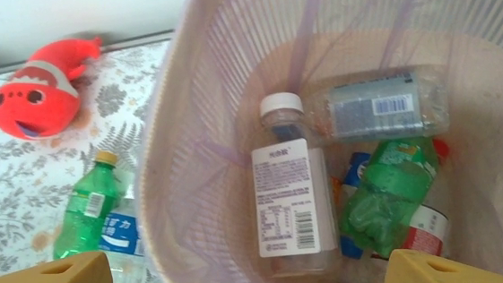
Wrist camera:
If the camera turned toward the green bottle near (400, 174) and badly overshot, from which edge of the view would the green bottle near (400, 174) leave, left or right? left
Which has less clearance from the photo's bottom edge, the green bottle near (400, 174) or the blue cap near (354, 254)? the blue cap
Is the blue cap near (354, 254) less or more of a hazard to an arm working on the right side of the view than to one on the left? more
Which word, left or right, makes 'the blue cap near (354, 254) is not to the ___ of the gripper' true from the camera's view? left
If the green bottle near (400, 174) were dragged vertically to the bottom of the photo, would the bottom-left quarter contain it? no
